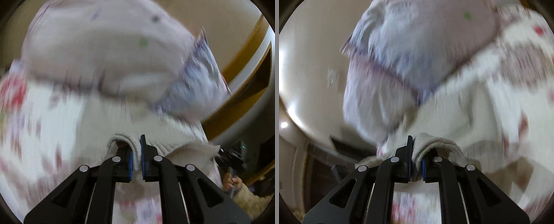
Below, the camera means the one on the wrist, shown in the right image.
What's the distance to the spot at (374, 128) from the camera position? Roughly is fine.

52 cm

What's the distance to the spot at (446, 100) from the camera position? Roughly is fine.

28 cm

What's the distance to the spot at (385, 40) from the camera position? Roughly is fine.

22 cm

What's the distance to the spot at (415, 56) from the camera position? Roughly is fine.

25 cm

